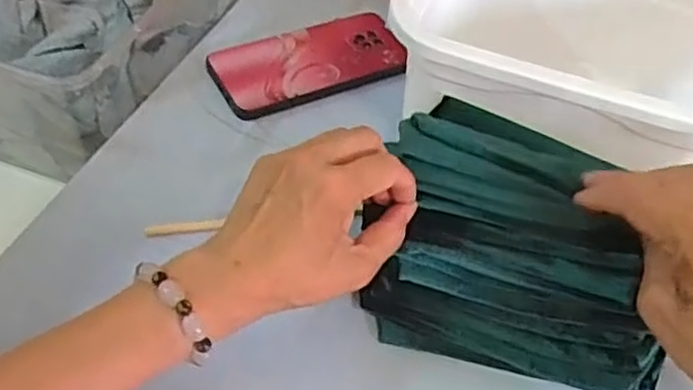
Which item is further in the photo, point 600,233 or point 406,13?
point 406,13

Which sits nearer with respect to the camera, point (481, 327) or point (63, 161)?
point (481, 327)

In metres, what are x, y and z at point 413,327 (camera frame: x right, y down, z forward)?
(0.041, 0.080, 0.412)

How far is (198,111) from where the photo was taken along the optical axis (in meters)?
0.52

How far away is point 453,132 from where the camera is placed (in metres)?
0.41

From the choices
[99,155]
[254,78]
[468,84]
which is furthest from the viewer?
[254,78]

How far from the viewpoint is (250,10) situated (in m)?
0.62

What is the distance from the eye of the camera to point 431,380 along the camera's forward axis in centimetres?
41.1

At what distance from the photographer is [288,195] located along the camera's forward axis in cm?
35.3

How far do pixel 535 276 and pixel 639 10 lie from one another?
0.27m

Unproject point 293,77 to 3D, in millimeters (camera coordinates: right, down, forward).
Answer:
(-42, -94, 541)

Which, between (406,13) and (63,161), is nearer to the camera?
(406,13)

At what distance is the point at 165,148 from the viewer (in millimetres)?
502

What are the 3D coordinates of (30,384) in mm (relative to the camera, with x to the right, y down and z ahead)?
(-139, 83, 307)

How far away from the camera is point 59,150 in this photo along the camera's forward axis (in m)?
0.54

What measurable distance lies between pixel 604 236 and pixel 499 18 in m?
0.26

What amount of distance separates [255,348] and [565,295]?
180 mm

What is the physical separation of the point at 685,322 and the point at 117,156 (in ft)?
1.23

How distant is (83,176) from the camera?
0.47 m

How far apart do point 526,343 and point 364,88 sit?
0.831ft

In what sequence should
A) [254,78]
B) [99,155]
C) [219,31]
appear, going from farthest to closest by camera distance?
[219,31] > [254,78] > [99,155]

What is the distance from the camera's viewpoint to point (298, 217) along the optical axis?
0.35 m

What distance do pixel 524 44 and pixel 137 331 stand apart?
0.40 meters
